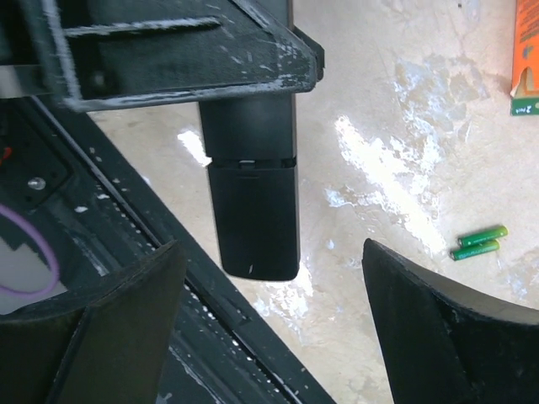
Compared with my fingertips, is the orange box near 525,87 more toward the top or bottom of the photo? top
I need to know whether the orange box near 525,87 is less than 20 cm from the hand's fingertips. no
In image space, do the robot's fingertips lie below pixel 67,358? no
